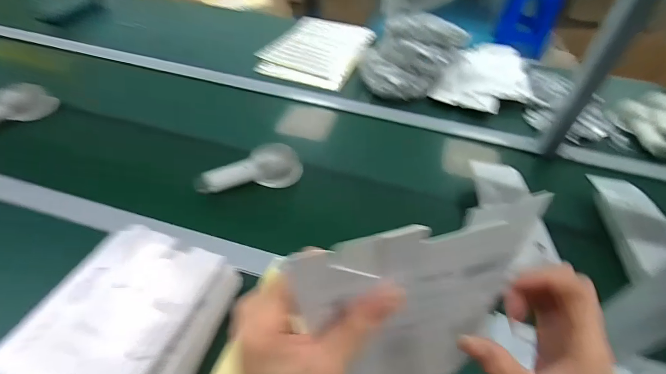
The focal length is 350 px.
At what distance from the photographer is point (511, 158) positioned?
30.29 inches

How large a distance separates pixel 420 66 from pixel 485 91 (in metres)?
0.170

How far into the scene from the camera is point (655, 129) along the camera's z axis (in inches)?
28.29

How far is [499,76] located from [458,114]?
0.509ft

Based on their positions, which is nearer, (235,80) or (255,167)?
(255,167)

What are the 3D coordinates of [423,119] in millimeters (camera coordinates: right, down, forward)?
(230, -169, 875)

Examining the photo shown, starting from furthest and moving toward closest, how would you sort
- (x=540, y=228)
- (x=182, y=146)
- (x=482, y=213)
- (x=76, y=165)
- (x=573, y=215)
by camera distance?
(x=182, y=146)
(x=76, y=165)
(x=573, y=215)
(x=540, y=228)
(x=482, y=213)

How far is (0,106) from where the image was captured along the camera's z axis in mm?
731

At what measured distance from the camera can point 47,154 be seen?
76.3 cm

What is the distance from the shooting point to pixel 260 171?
2.110 feet

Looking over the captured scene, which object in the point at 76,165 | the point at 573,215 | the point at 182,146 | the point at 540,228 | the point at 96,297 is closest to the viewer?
the point at 96,297

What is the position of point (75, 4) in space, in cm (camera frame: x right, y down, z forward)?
(-76.0, -54.3, 108.6)

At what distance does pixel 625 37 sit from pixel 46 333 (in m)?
0.868

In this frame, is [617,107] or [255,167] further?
[617,107]

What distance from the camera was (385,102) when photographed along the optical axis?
887mm

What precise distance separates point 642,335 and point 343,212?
1.581 feet

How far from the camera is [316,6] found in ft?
7.158

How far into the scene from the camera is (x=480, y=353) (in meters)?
0.213

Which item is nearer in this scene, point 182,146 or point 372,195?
point 372,195

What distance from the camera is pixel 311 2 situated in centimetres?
217.6

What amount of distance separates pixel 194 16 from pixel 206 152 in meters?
0.551

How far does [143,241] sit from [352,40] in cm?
82.8

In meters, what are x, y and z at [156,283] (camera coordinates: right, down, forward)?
(-0.217, 0.118, 0.455)
